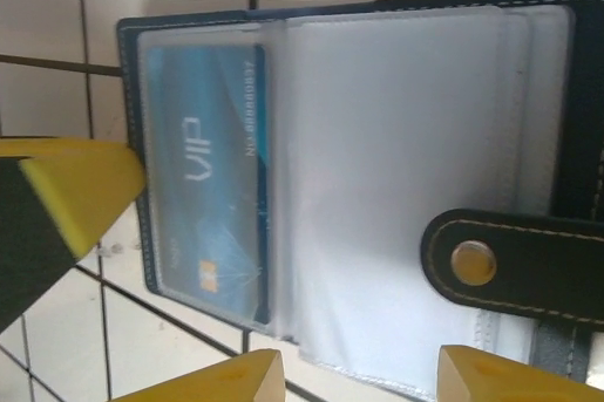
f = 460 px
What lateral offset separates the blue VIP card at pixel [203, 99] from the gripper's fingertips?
Left: 1.9 inches.

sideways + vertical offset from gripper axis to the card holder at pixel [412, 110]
Right: 0.5 inches; up: 1.7 inches.

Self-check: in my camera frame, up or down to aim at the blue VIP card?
Up.

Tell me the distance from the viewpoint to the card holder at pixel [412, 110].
Around 4.3 inches.

